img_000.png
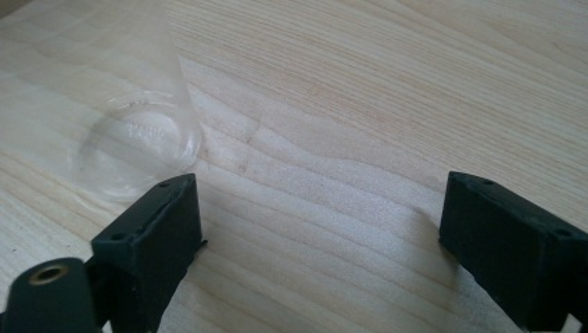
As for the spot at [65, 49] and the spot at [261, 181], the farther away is the spot at [65, 49].
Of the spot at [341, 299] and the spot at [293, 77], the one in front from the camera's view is the spot at [341, 299].
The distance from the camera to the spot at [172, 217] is 7.0 centimetres.
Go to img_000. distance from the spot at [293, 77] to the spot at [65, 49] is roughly 11.2 centimetres
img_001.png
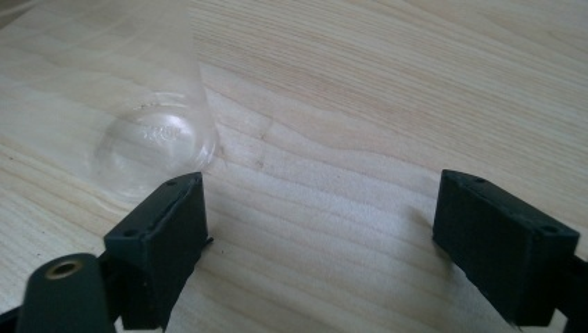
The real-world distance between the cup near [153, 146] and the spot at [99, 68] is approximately 5.7 centimetres.
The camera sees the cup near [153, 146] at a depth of 12.0 centimetres.
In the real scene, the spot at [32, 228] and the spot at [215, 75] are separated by 9.1 centimetres, point to point.
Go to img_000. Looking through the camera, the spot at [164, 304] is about 6.6 centimetres away.
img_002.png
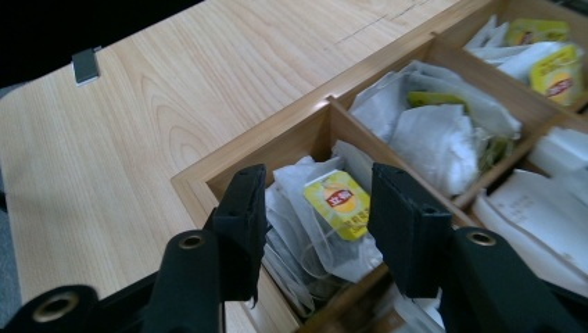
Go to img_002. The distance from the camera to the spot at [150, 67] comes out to 28.1 centimetres.
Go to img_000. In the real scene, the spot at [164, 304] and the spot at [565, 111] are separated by 16.5 centimetres, point to point.
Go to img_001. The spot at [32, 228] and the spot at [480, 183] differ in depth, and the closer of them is the spot at [480, 183].
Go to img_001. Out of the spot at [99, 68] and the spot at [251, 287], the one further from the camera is the spot at [99, 68].
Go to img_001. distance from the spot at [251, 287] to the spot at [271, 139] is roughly 5.6 centimetres
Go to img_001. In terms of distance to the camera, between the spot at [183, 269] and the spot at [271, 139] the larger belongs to the spot at [271, 139].
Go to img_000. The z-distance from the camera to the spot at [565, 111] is 12.7 centimetres.
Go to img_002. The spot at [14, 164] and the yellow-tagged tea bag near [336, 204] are 26.4 centimetres apart.
